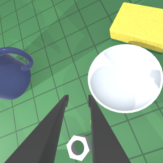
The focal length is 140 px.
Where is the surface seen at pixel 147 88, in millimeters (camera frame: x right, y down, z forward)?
(101, 11, 203)

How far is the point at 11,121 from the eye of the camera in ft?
0.88

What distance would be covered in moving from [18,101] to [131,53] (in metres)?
0.23

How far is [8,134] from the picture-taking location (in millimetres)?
261

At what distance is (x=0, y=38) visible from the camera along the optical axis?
0.35 metres

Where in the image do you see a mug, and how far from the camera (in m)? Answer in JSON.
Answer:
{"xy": [9, 72], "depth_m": 0.231}

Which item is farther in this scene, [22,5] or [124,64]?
[22,5]

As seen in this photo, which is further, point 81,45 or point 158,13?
point 81,45

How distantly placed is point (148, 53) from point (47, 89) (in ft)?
0.61

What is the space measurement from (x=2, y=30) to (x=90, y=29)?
23.4 cm

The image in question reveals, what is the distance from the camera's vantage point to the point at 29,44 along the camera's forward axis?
312mm

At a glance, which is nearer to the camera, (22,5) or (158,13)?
(158,13)

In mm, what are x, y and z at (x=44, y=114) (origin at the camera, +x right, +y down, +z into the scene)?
(-68, 62, 251)

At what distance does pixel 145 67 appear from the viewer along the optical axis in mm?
213

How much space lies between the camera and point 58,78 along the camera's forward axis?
265 mm

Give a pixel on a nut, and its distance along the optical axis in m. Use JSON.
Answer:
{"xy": [73, 150], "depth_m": 0.209}

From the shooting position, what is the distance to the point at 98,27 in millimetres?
272

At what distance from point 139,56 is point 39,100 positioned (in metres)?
0.20

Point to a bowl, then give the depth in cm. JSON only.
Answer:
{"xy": [125, 78], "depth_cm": 22.4}

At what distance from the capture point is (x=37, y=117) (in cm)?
25.4

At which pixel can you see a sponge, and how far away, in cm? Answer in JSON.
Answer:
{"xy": [144, 26], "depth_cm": 21.0}
